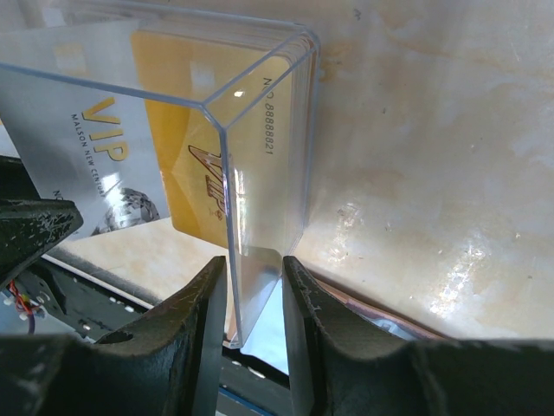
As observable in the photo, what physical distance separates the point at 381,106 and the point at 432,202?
40mm

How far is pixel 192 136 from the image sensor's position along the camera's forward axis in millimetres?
129

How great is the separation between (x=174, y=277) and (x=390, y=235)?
160mm

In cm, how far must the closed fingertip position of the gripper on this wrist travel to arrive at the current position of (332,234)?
3.9

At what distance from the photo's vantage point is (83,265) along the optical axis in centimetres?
31.6

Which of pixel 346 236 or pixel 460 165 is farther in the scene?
pixel 346 236

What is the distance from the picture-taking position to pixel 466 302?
15.8cm

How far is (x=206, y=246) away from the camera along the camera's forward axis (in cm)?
21.6

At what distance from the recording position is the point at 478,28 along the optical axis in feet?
0.324

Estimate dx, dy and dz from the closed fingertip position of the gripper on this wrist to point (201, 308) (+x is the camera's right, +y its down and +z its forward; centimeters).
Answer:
(-1.0, 0.3, -5.7)

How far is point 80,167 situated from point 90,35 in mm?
48

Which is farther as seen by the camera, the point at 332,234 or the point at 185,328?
the point at 332,234

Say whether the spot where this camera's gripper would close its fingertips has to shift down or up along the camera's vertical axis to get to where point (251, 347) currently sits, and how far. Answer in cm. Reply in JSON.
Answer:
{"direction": "down", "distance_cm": 7.0}

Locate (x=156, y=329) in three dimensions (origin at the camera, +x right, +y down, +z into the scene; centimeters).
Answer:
(-2.5, 2.5, 7.6)

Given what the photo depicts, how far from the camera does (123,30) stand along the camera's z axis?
118 mm

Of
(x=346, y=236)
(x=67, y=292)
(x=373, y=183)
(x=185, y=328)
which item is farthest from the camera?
(x=67, y=292)

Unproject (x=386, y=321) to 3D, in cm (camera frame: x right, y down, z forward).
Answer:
(5.3, 5.5, 18.3)

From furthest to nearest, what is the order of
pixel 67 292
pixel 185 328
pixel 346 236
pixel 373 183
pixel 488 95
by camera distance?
pixel 67 292 → pixel 346 236 → pixel 373 183 → pixel 488 95 → pixel 185 328

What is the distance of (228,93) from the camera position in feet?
0.366

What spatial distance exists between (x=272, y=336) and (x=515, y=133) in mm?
172

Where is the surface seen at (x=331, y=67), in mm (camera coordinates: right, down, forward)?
(18, -45, 121)

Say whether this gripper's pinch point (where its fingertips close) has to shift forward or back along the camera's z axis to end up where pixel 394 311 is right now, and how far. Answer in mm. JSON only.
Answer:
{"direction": "forward", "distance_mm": 32}

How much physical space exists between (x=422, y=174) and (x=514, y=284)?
57 millimetres

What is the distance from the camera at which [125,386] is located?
4.4cm

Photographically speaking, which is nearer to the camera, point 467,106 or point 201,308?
point 201,308

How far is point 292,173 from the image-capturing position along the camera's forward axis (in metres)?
0.130

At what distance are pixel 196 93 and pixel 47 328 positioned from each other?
479mm
